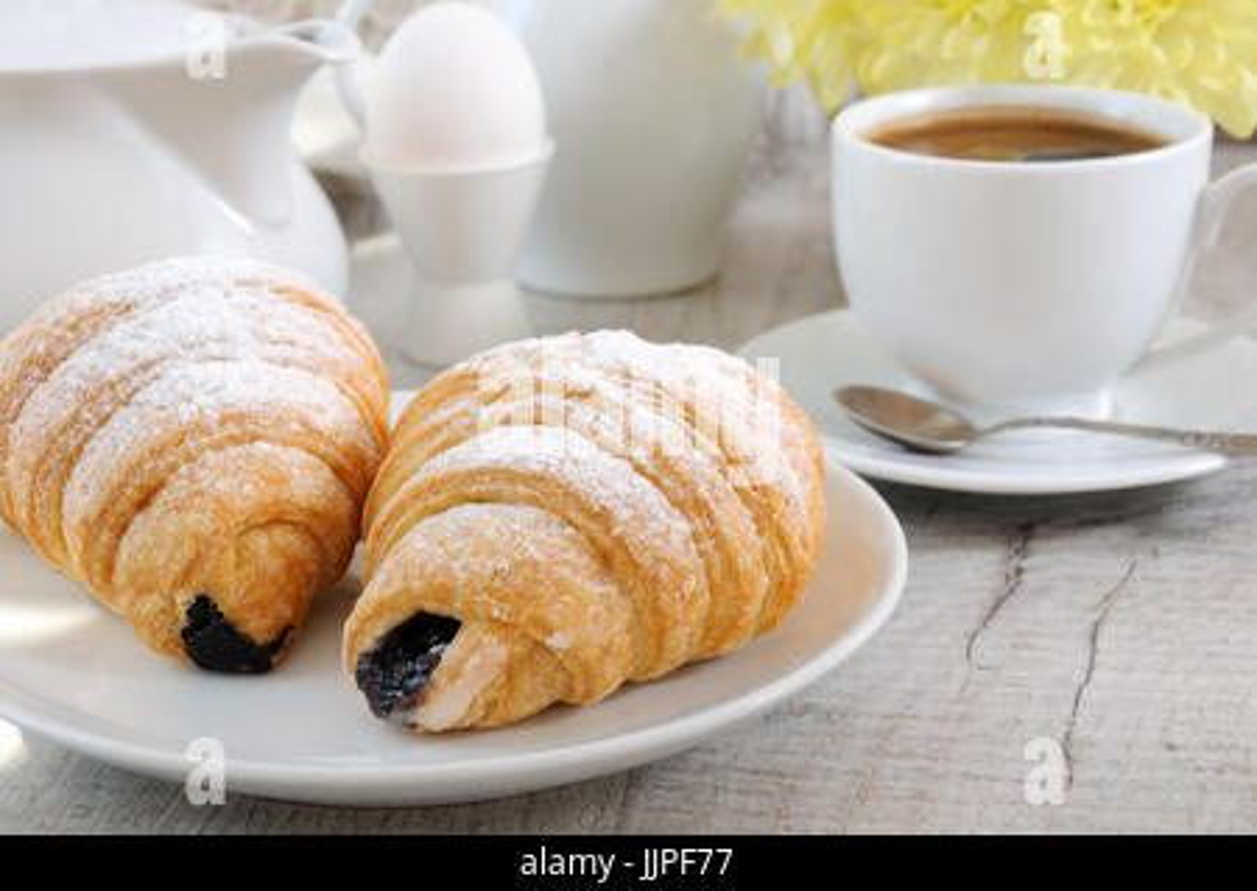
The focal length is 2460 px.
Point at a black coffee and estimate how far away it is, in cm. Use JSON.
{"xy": [1012, 135], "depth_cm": 64.8}
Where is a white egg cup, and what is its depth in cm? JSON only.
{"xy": [462, 255], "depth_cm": 70.2}
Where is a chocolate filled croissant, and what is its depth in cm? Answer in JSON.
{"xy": [579, 529], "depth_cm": 48.9}
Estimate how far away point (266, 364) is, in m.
0.535
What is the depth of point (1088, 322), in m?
0.617
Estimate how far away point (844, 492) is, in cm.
56.3
